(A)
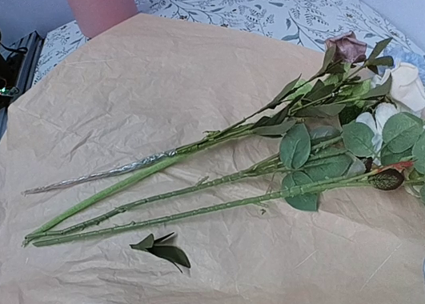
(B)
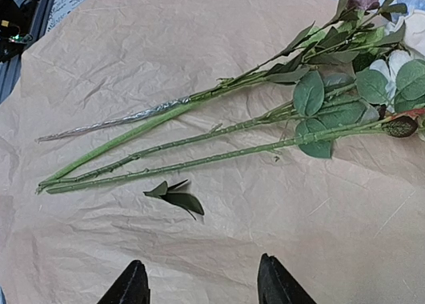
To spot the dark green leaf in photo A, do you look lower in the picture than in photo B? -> Yes
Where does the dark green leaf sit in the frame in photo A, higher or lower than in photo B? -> Lower
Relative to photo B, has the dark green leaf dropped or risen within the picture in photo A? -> Dropped
